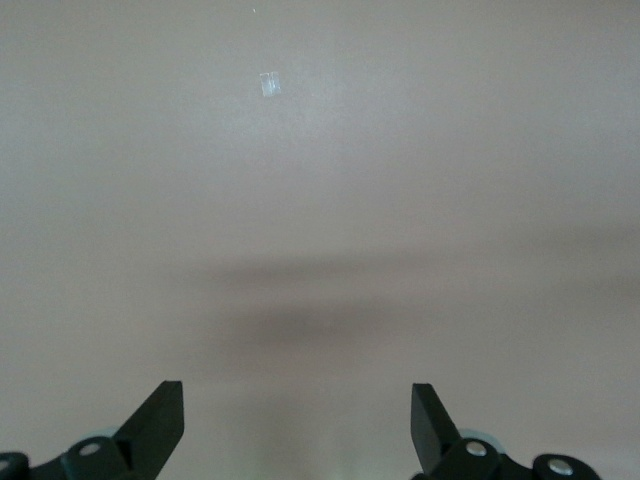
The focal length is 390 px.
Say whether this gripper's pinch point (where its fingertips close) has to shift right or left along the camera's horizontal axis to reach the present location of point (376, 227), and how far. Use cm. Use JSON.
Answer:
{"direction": "right", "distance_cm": 8.7}

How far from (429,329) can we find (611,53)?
17.96 inches

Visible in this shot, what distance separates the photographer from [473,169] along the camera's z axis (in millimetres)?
547

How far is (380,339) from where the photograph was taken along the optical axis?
59.6 centimetres

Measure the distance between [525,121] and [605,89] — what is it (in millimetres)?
116

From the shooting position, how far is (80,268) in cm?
55.9

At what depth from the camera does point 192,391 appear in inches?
23.76

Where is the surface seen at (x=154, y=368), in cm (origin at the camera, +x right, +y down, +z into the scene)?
(-26.0, 19.2, 59.5)

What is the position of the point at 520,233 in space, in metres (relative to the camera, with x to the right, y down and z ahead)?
(0.291, -0.016, 0.569)

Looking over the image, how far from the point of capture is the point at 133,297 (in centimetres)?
57.1

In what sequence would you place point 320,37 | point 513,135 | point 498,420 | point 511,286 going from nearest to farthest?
1. point 320,37
2. point 513,135
3. point 511,286
4. point 498,420

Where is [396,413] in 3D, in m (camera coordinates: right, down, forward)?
(0.118, 0.273, 0.623)

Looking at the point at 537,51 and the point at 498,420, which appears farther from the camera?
the point at 498,420

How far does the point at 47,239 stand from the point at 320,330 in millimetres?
416

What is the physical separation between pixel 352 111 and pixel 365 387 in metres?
0.417

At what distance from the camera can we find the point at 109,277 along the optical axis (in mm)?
563

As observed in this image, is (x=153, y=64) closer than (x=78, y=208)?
Yes

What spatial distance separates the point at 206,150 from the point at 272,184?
10.1 cm

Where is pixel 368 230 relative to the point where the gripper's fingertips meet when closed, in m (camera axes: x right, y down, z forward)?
(0.076, -0.082, 0.397)

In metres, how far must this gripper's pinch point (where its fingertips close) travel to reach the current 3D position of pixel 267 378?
0.470

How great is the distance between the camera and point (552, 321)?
0.598 m

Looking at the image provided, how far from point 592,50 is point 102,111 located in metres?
0.665

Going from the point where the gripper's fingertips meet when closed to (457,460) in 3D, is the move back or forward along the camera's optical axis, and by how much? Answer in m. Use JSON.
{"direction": "back", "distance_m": 0.064}

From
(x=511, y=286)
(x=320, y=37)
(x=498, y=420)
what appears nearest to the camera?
(x=320, y=37)

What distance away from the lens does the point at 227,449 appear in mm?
627

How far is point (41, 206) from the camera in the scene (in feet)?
1.770

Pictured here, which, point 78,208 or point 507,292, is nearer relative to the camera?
point 78,208
